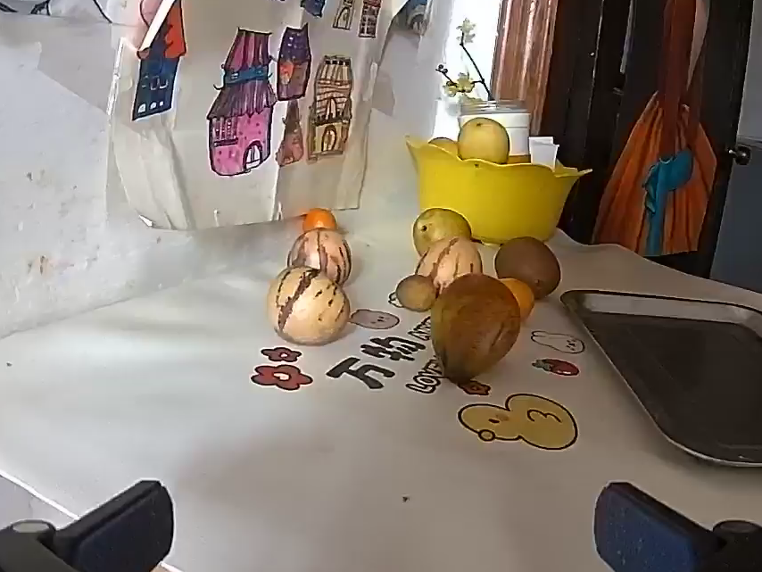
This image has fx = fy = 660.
- Figure out whether the yellow bowl or the metal tray is nearer the camera.
1. the yellow bowl
2. the metal tray
- 2
- The striped tan melon at (310, 310) less wide than 3 centimetres?
1. No
2. Yes
- 1
- From where the camera stands, is the kiwi at (523, 258) or the striped tan melon at (310, 310) closer?
1. the kiwi
2. the striped tan melon
- 2
